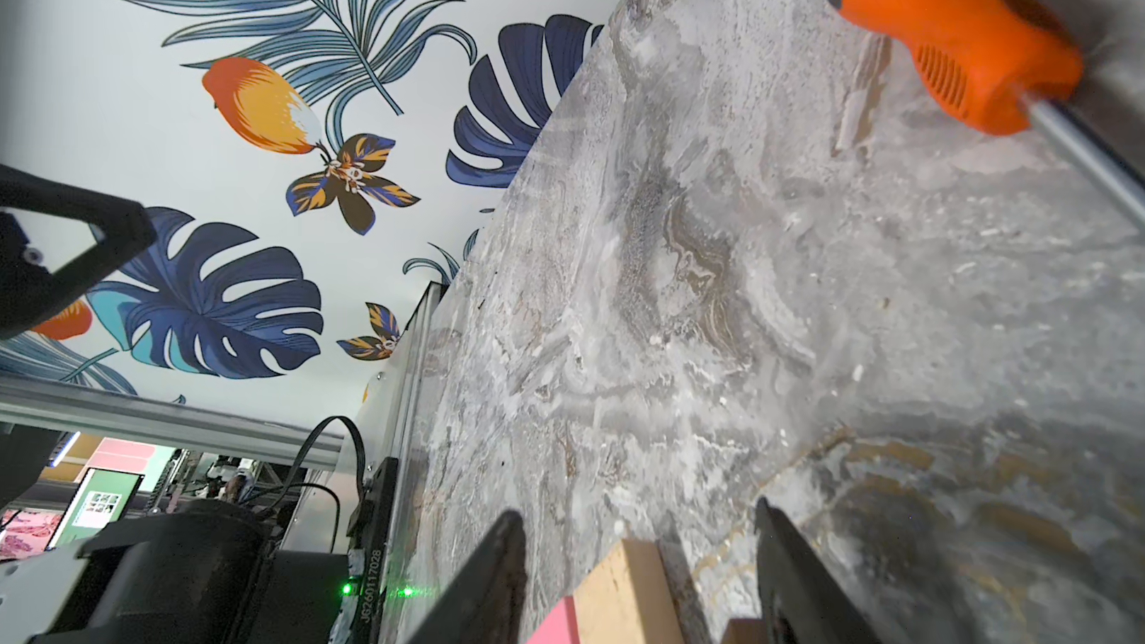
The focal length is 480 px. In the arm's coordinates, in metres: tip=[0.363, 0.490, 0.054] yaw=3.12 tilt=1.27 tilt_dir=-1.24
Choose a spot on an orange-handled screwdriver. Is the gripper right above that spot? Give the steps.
Orange-handled screwdriver: pixel (997, 61)
Going straight down, the gripper lands at: (770, 560)
Error right in the image ≈ 0.087 m
Error up in the image ≈ 0.069 m
Image right, in the arm's axes = (cos(yaw), sin(yaw)) = (cos(3.12), sin(3.12)) = (-1.000, 0.022)
Image up, in the arm's axes = (-sin(yaw), cos(yaw)) = (-0.022, -1.000)
Move = error right × image right + error up × image up = 0.087 × (-1.000, 0.022) + 0.069 × (-0.022, -1.000) = (-0.089, -0.067) m
Goal = tip + move = (0.363, 0.490) + (-0.089, -0.067) = (0.274, 0.423) m
Length of the move = √((-0.089)² + (-0.067)²) = 0.111 m
Lined up (within 0.02 m)? 0.111 ≥ 0.02, so no
